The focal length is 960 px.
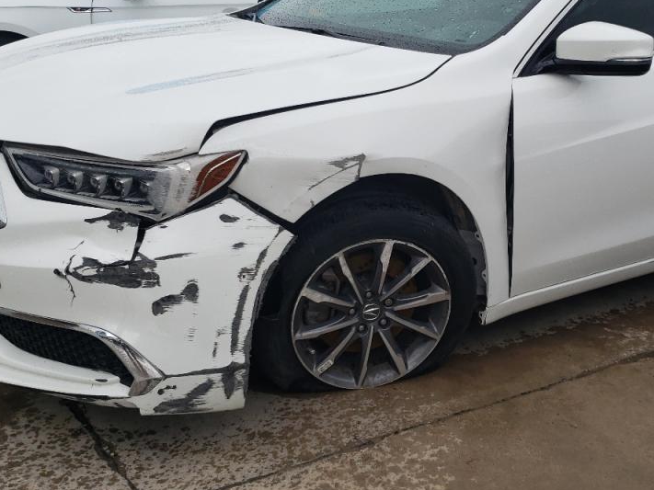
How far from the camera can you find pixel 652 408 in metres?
3.20

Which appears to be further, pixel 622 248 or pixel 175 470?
pixel 622 248

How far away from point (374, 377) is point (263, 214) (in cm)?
80

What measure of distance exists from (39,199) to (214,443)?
90 centimetres

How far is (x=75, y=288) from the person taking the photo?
2.64 m

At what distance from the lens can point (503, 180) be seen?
3.13 meters

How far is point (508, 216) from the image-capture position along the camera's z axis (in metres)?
3.19

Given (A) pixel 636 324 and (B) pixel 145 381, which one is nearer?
(B) pixel 145 381

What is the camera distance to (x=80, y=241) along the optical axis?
265cm

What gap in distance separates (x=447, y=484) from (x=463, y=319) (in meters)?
0.68

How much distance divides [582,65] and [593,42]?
105 millimetres

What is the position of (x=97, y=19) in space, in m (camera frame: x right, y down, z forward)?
(-1.54, -1.52, 6.60)

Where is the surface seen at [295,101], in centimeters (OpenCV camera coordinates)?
(-9, -42, 282)

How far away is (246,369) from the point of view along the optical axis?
2.83 metres

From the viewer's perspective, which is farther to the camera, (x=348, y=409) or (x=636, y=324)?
(x=636, y=324)

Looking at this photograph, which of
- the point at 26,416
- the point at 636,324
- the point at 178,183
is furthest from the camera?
the point at 636,324

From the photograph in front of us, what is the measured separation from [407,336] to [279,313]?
0.56 metres

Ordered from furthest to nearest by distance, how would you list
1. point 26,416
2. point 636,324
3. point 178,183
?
point 636,324 > point 26,416 > point 178,183

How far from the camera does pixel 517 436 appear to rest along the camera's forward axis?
9.90 feet

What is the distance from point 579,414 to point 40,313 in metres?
1.72

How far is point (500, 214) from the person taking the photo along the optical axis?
3.16 metres

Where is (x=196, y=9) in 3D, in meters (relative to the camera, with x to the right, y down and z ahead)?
(-0.92, -1.67, 6.89)

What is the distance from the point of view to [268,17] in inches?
156
